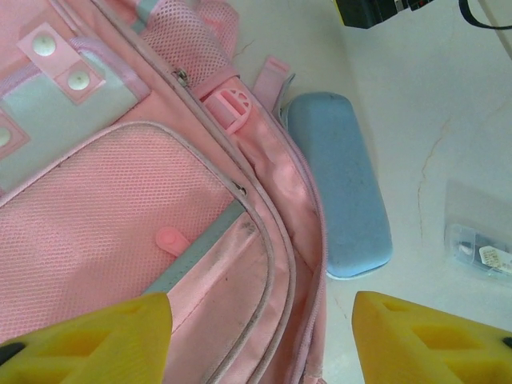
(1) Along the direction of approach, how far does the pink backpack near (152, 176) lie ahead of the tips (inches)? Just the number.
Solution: 4.2
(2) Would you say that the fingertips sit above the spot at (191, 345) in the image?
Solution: yes
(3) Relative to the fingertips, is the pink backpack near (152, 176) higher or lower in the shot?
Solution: higher
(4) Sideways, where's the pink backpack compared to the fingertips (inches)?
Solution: left: 2.6
